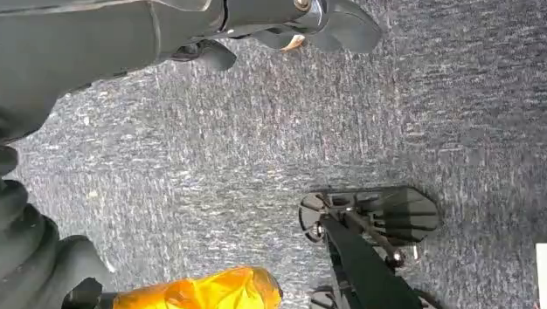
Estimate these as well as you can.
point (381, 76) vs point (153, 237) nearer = point (381, 76)
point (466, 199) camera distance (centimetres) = 58.8
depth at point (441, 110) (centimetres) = 57.6
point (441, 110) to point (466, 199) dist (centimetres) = 14.7
